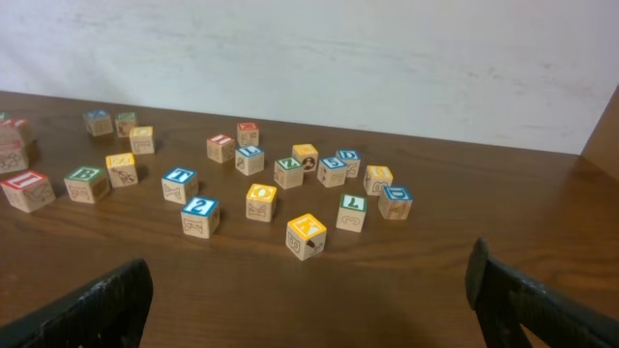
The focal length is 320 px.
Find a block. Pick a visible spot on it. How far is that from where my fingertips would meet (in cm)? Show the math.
Where the fingertips would meet: pixel (305, 288), depth: about 9.5 cm
Block: pixel (29, 191), depth: about 32.8 cm
Ahead = object depth - fingertip depth = 32.8 - 9.5 = 23.3 cm
Right of the fingertips: about -29.2 cm
Down from the fingertips: about -1.5 cm
Total distance = sqrt(ahead^2 + right^2 + down^2) = sqrt(23.3^2 + (-29.2)^2 + (-1.5)^2) = 37.4 cm
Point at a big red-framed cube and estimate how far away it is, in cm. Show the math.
Position in the image: (220, 144)
Opposite edges: (221, 134), (221, 162)
Span in the image = 162 - 134 = 28 px
True span: about 4.2 cm
Depth = focal length * true span / span in the image = 320 * 4.2 / 28 = 48.0 cm
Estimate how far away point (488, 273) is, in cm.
8.6
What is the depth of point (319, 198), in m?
0.412
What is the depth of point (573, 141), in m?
0.618
